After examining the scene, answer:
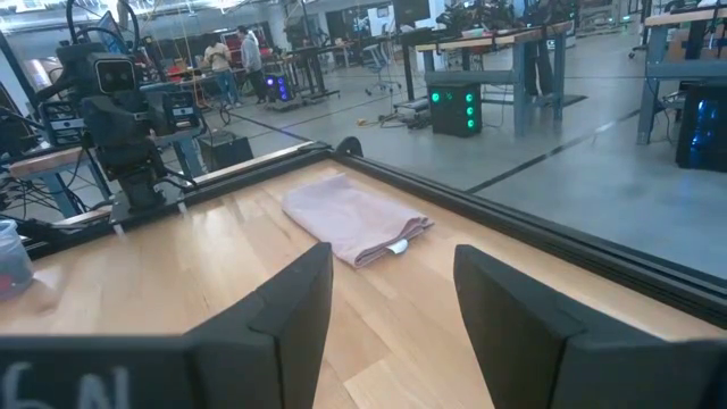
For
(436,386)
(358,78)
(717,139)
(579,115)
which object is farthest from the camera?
(358,78)

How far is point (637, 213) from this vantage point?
1.881 m

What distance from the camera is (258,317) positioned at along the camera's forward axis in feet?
0.206

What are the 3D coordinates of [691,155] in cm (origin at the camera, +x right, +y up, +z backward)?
(203.7, 29.0, -225.3)

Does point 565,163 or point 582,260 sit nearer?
point 582,260

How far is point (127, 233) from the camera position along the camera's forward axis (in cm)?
62.7

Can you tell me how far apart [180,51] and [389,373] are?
536.6 centimetres

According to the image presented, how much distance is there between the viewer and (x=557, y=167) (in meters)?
2.544

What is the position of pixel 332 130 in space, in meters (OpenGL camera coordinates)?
(-0.341, 0.827, -4.239)

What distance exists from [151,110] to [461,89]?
3229 millimetres

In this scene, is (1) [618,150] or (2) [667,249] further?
(1) [618,150]

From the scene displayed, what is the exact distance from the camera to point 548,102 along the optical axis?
351.3cm

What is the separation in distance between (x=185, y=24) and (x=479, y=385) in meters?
5.422

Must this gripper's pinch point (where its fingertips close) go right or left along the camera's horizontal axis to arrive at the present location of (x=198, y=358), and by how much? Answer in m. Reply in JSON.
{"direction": "left", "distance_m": 0.026}

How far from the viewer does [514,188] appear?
2377 mm

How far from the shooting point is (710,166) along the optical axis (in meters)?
2.190

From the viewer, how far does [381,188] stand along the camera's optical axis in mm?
599

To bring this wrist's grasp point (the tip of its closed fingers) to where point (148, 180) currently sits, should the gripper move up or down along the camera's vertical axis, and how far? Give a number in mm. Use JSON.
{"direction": "up", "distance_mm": 58}

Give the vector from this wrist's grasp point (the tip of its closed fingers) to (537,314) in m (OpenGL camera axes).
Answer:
(0.021, -0.002, 0.044)

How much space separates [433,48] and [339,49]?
1903 mm

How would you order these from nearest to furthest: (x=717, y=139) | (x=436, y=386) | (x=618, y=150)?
(x=436, y=386) < (x=717, y=139) < (x=618, y=150)

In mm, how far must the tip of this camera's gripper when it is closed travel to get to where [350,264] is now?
312

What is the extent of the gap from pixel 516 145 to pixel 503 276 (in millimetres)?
3252

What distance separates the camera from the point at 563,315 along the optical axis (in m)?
0.065

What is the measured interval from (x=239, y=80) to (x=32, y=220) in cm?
507.9

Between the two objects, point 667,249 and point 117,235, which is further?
point 667,249

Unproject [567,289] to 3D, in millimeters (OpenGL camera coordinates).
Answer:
(180, -76, -320)
